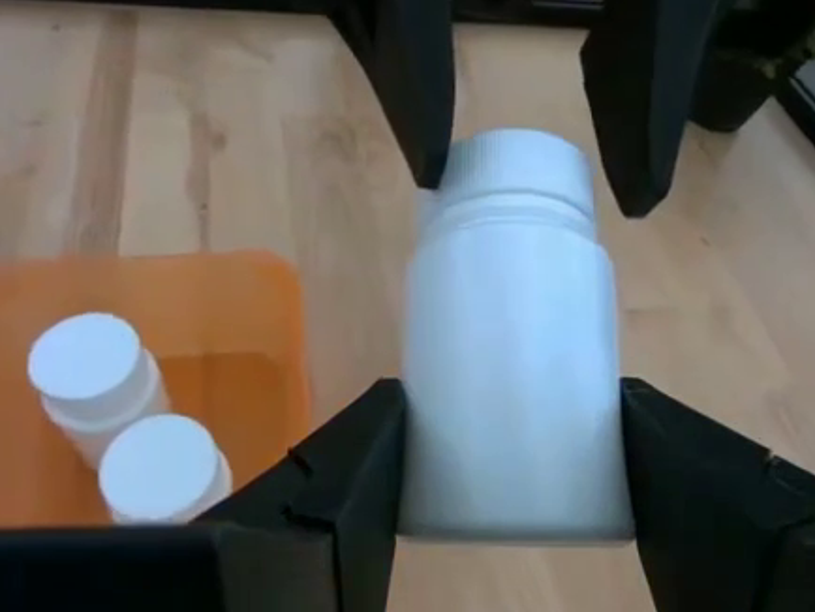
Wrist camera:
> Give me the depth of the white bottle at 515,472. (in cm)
9.4cm
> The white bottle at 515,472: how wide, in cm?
3.9cm
